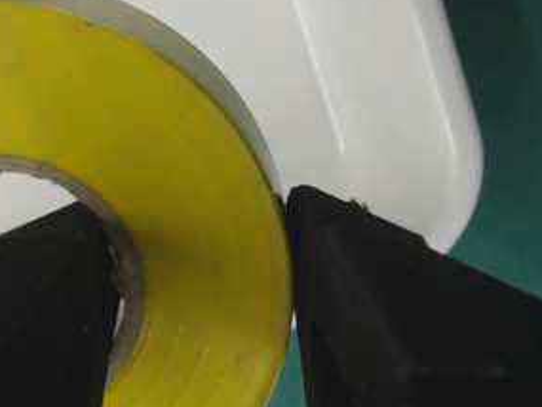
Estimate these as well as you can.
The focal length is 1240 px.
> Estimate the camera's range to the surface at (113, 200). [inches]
About 5.6 inches.
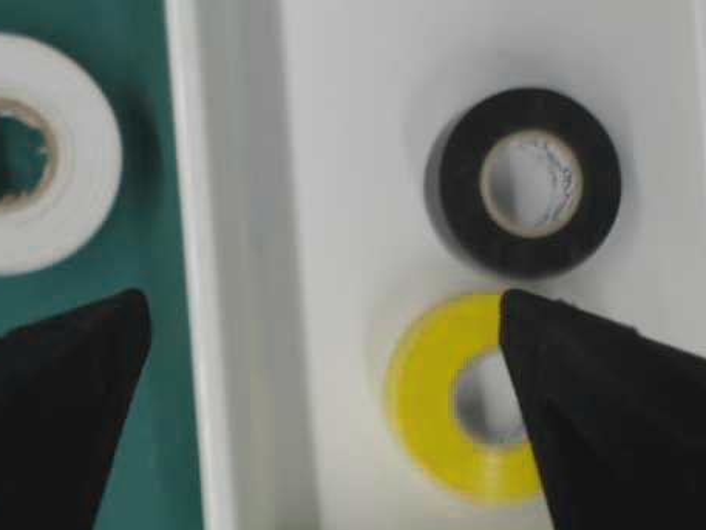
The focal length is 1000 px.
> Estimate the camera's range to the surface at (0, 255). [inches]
About 12.4 inches.
